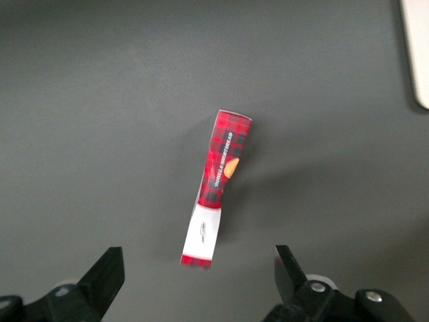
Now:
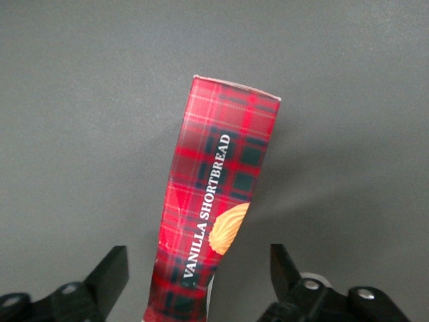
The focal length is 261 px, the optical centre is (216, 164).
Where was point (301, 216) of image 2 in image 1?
[267, 171]
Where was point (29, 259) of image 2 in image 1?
[121, 192]
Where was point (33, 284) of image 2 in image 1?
[123, 206]
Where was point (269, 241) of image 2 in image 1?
[249, 184]
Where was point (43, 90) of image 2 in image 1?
[130, 102]
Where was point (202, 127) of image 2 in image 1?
[221, 129]
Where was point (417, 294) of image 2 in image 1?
[326, 212]
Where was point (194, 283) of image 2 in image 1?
[218, 188]
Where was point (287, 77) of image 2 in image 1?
[260, 97]
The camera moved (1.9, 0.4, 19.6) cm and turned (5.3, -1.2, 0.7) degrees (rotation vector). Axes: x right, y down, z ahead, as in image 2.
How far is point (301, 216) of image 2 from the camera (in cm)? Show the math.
Same point in image 1: (267, 171)
Lens distortion: small
With the camera's turn undone = (267, 171) rotated by (-5.3, 1.2, -0.7) degrees = (273, 195)
Shift in x = 273 - 301 = -28 px
Pixels from centre = 273 - 216 = 57 px
Depth = (focal length * move right - pixels from centre * move ahead) / shift = (261 * 1.9 - 57 * 19.6) / (-28) = (495.9 - 1117.2) / (-28) = -621.3 / (-28) = 22.2 cm
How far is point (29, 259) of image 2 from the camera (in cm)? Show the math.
Same point in image 1: (121, 192)
Lens distortion: small
With the camera's turn undone = (121, 192) rotated by (-5.3, 1.2, -0.7) degrees = (126, 218)
Shift in x = 126 - 29 = 97 px
Pixels from centre = 126 - 216 = -90 px
Depth = (focal length * move right - pixels from centre * move ahead) / shift = (261 * 1.9 - (-90) * 19.6) / 97 = (495.9 - (-1764)) / 97 = 2259.9 / 97 = 23.3 cm
